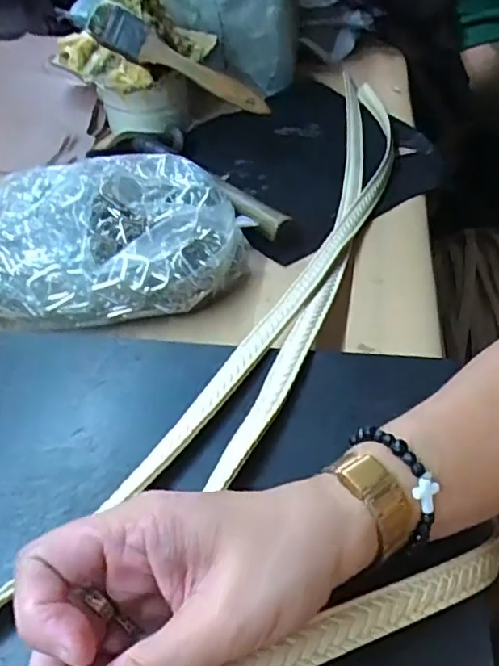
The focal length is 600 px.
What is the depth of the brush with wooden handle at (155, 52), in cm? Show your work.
Edges: (95, 8), (267, 114)
Actual size ≈ 19.2 cm
Size in pixels = √((267 - 95)² + (114 - 8)²) = 202 px
Depth = focal length · actual size / size in pixels = 600 · 19.2 / 202 = 57.0 cm
